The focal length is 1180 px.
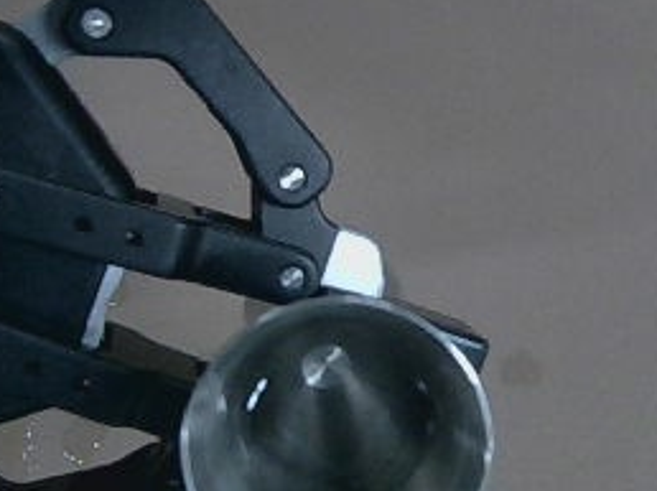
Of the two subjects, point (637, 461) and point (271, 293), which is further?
point (637, 461)

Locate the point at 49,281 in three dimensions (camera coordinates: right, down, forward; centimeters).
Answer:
(-5.1, 0.7, 22.1)

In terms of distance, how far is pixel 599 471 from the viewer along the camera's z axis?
410 millimetres

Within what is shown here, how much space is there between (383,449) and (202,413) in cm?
3.8

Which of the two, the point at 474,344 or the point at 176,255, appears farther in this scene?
the point at 474,344

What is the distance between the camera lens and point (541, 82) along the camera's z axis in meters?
0.43

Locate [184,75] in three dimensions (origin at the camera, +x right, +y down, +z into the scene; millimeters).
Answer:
(-26, -31, 219)

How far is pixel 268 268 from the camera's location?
0.741 ft

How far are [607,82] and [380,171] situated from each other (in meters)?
0.09

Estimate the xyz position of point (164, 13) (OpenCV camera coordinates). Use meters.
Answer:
(-0.029, -0.042, 0.216)

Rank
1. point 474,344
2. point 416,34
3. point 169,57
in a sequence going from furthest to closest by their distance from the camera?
1. point 416,34
2. point 474,344
3. point 169,57

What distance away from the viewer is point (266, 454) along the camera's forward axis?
20.4 centimetres

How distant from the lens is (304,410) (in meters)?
0.21

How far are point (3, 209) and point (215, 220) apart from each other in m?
0.04

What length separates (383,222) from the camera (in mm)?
432

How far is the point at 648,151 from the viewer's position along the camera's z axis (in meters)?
0.42

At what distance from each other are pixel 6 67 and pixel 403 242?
9.19 inches

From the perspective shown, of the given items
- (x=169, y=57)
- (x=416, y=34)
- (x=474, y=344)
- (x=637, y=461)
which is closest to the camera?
(x=169, y=57)

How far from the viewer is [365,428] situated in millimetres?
208

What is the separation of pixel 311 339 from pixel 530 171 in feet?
0.81

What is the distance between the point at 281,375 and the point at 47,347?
0.150 ft

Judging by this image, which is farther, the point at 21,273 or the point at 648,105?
the point at 648,105

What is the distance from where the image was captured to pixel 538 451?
1.358 ft
